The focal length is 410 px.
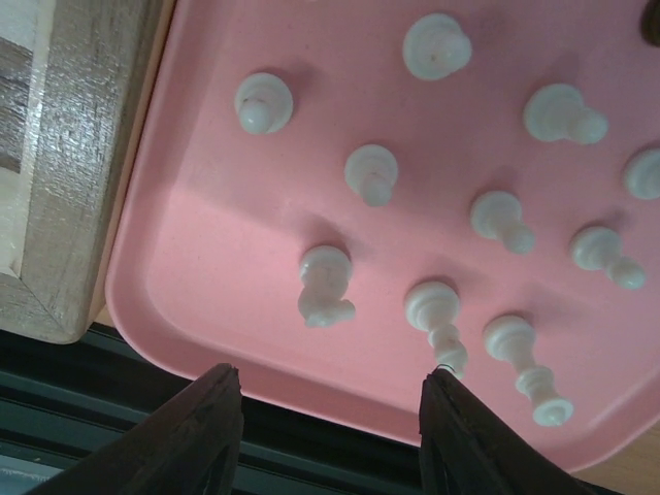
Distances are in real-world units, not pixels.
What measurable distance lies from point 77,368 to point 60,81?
0.439 ft

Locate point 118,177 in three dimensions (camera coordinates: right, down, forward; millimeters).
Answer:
(-54, -18, 103)

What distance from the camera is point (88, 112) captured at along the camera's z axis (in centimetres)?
9.3

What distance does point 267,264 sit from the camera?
0.139 m

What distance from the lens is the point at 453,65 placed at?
9.0cm

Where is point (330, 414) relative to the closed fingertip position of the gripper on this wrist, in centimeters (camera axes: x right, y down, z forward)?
(-0.1, 3.3, 6.7)

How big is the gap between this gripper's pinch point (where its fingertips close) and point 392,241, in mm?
58

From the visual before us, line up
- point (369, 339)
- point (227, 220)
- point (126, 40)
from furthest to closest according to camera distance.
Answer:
point (369, 339), point (227, 220), point (126, 40)

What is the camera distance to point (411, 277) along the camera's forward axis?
0.472ft

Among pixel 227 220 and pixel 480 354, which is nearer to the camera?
pixel 227 220

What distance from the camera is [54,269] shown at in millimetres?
113

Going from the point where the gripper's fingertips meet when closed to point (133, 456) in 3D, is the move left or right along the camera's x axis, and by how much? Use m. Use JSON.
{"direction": "left", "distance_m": 0.027}

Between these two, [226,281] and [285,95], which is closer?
[285,95]

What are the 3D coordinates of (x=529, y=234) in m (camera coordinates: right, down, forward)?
(0.056, -0.003, 0.112)

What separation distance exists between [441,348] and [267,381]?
0.237 ft

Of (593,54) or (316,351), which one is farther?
(316,351)

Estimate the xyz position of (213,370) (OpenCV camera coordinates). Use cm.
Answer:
(-2.4, 2.5, 8.2)

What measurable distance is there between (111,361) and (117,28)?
147 millimetres

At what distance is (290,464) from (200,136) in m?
0.164

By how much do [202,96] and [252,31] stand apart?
0.072 feet

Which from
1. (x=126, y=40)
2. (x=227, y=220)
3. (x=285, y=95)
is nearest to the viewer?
(x=126, y=40)

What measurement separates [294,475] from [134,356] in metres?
0.100

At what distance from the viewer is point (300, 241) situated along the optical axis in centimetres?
13.5

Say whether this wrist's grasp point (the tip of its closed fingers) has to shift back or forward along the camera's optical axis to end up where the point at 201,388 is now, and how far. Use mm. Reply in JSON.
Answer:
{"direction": "back", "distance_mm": 21}

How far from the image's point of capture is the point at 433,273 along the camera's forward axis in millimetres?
143

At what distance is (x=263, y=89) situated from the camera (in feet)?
0.345

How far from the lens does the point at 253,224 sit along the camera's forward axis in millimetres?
132
